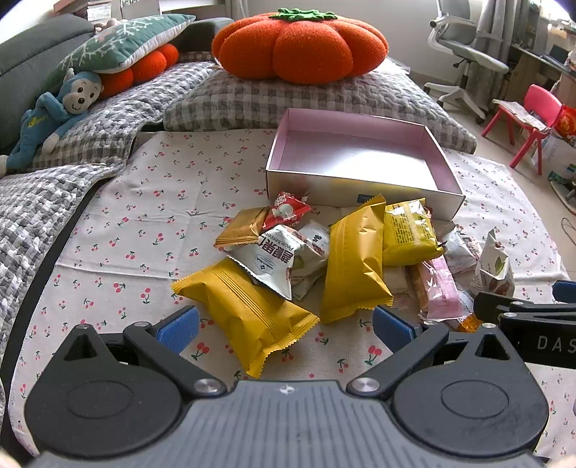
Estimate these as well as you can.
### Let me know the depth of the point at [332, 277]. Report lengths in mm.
Roughly 224 mm.

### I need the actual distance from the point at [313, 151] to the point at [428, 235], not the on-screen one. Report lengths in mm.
Roughly 242 mm.

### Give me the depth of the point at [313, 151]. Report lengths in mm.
Roughly 404 mm.

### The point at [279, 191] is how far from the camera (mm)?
Roughly 317 mm.

